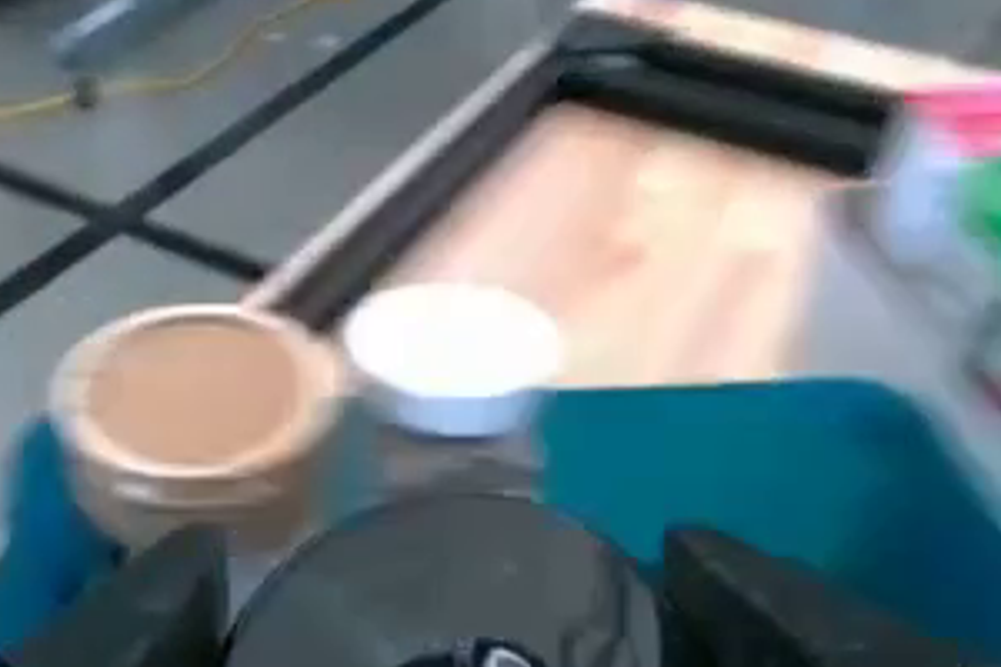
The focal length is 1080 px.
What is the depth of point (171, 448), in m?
0.219
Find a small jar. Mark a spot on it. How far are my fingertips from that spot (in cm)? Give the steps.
Where the fingertips would meet: at (453, 583), depth ≈ 11.0 cm
Small jar: at (452, 345), depth ≈ 25.4 cm
Forward = object depth - fingertip depth = 25.4 - 11.0 = 14.4 cm
Right of the fingertips ≈ 1.3 cm
Down from the fingertips ≈ -3.1 cm
Distance = √(forward² + right² + down²) = √(14.4² + 1.3² + (-3.1)²) = 14.8 cm
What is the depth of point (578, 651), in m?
0.089
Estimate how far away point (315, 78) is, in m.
2.543
